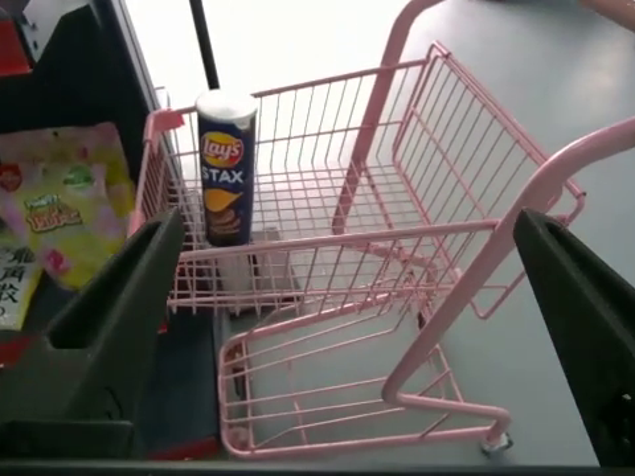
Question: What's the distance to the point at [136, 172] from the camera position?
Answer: about 702 millimeters

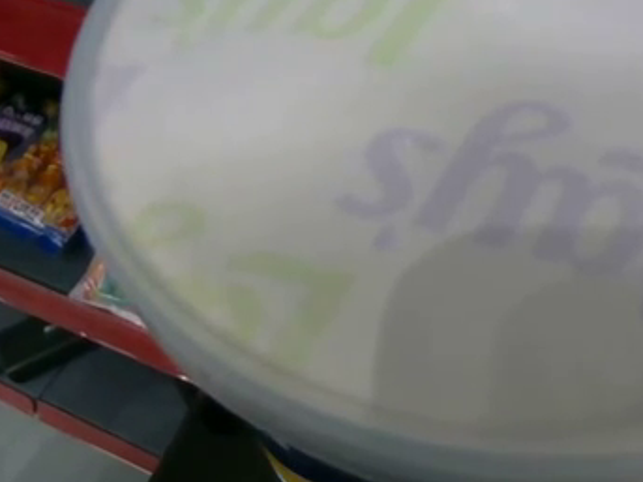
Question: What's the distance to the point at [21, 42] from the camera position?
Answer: about 357 millimeters

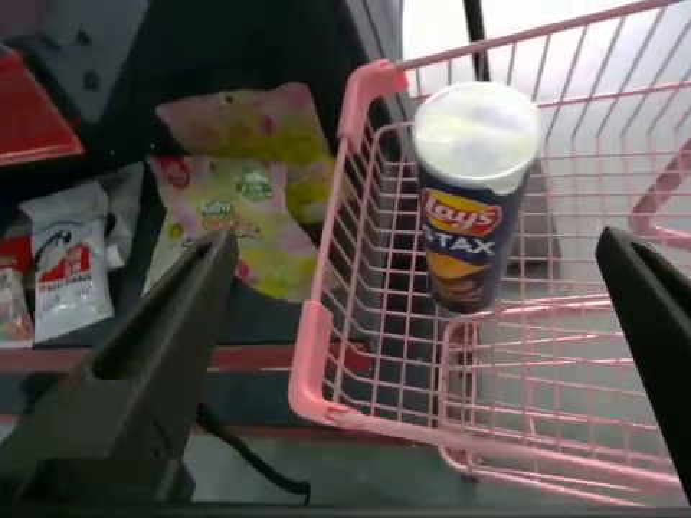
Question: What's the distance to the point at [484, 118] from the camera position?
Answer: about 249 millimeters

